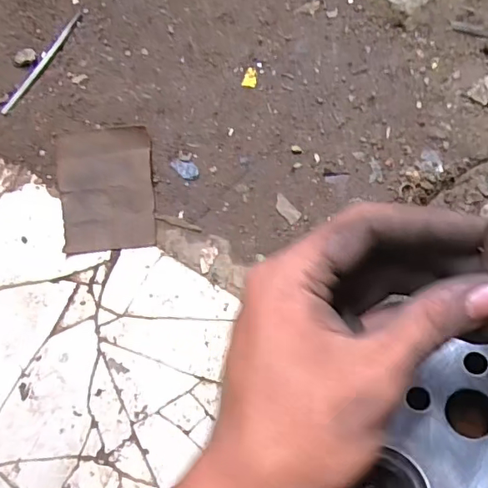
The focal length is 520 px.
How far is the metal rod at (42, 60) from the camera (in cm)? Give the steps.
Opposite edges: (82, 14), (2, 114)
Actual span ≈ 10.8 cm
Span in the image = √((82 - 2)² + (114 - 14)²) = 128 px
Depth = focal length × actual span / span in the image = 520 × 10.8 / 128 = 43.9 cm
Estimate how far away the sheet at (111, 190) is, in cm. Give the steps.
Opposite edges: (106, 128), (106, 251)
Actual span ≈ 9.9 cm
Span in the image = 251 - 128 = 123 px
Depth = focal length × actual span / span in the image = 520 × 9.9 / 123 = 41.9 cm
